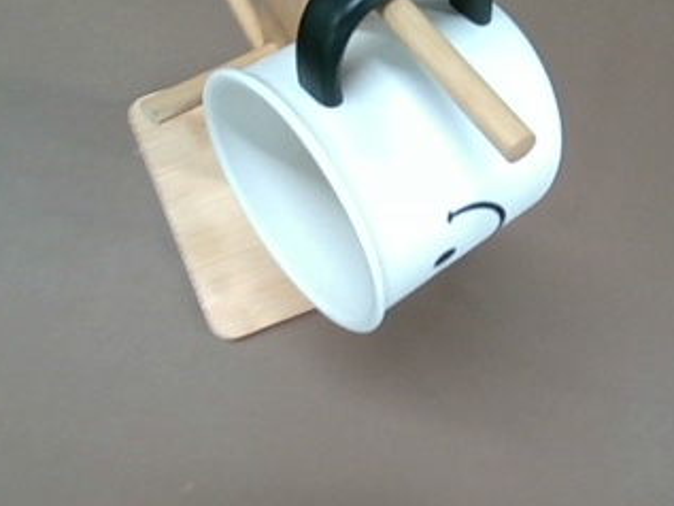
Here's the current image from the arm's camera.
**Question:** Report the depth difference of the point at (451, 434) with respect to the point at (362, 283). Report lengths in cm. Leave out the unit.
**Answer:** 22.0

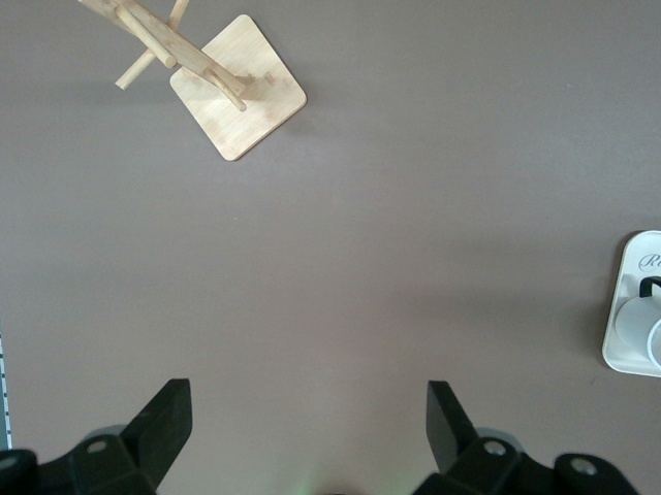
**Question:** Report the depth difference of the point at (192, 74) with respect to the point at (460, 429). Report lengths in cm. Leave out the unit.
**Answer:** 50.4

